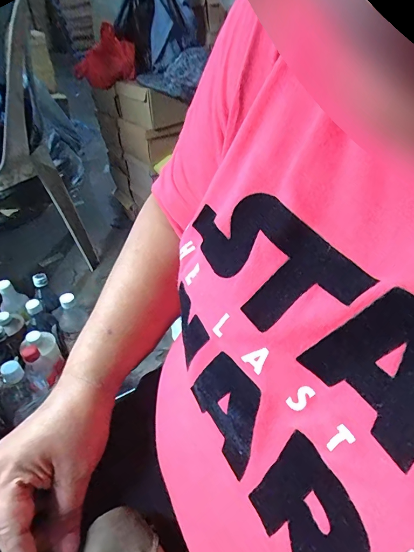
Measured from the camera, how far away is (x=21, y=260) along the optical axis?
4.089 ft

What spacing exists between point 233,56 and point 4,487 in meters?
0.303

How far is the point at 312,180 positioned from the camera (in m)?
0.170

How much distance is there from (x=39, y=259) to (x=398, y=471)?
4.487 feet

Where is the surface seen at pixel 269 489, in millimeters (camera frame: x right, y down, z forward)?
(29, 99, 167)

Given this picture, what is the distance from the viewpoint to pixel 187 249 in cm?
23.0

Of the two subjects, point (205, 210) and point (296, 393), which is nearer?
point (296, 393)

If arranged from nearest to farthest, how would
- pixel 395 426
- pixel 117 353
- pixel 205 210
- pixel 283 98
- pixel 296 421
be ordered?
pixel 395 426 → pixel 296 421 → pixel 283 98 → pixel 205 210 → pixel 117 353

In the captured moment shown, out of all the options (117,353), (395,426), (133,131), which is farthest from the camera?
(133,131)

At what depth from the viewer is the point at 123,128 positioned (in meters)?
1.125

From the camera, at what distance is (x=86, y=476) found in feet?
0.849

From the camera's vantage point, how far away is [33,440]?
0.812 feet

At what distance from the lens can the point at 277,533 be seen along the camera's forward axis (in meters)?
0.159

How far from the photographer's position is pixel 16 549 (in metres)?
0.223

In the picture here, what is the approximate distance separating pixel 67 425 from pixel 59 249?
3.533 feet

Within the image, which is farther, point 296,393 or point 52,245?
point 52,245

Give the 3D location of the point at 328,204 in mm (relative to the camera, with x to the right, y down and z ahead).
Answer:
(56, -33, 166)

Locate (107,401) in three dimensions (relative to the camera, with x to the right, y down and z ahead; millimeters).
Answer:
(-78, 99, 284)

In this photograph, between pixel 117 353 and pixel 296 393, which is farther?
pixel 117 353

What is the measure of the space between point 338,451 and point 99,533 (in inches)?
7.91

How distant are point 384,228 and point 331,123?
0.180 ft

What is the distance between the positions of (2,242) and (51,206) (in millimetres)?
310

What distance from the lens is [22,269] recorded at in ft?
4.112
